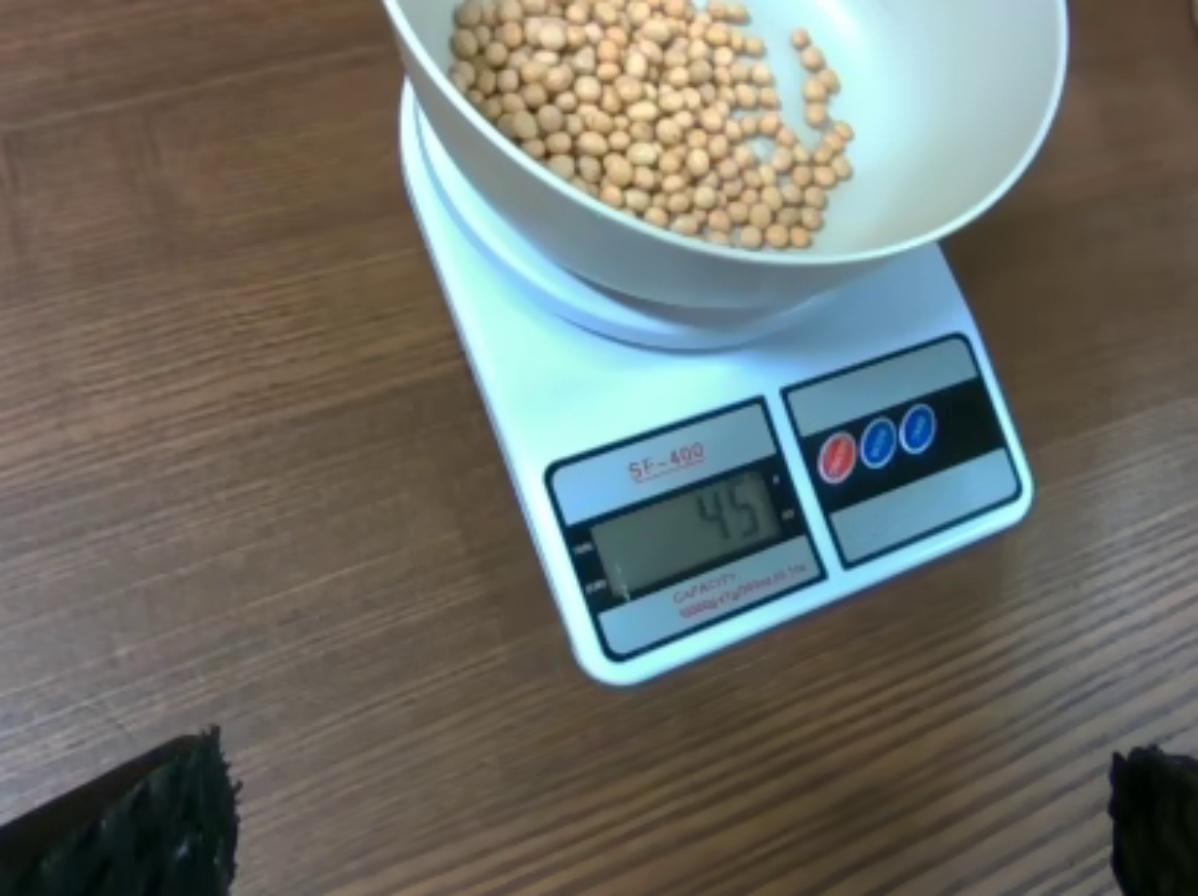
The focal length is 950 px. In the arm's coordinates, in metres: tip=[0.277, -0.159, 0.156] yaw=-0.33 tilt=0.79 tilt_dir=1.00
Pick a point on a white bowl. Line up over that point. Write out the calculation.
White bowl: at (924, 4)
Where the gripper would land: (543, 771)
Offset right in the picture ≈ 0.090 m
Offset up in the picture ≈ 0.207 m
Picture right, in the arm's axes = (cos(yaw), sin(yaw)) = (cos(-0.33), sin(-0.33)) = (0.946, -0.324)
Picture up, in the arm's axes = (-sin(yaw), cos(yaw)) = (0.324, 0.946)
Move = offset right * picture right + offset up * picture up = 0.090 * (0.946, -0.324) + 0.207 * (0.324, 0.946) = (0.152, 0.167) m
Goal = tip + move = (0.277, -0.159) + (0.152, 0.167) = (0.429, 0.008) m
Distance to move = sqrt(0.152^2 + 0.167^2) = 0.226 m
Lined up before the move (within 0.02 m)? 0.226 >= 0.02, so no
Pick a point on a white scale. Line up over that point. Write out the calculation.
White scale: at (763, 455)
Where the gripper would land: (543, 771)
Offset right in the picture ≈ 0.054 m
Offset up in the picture ≈ 0.085 m
Picture right, in the arm's axes = (cos(yaw), sin(yaw)) = (cos(-0.33), sin(-0.33)) = (0.946, -0.324)
Picture up, in the arm's axes = (-sin(yaw), cos(yaw)) = (0.324, 0.946)
Move = offset right * picture right + offset up * picture up = 0.054 * (0.946, -0.324) + 0.085 * (0.324, 0.946) = (0.079, 0.063) m
Goal = tip + move = (0.277, -0.159) + (0.079, 0.063) = (0.356, -0.096) m
Distance to move = sqrt(0.079^2 + 0.063^2) = 0.101 m
Lined up before the move (within 0.02 m)? 0.101 >= 0.02, so no
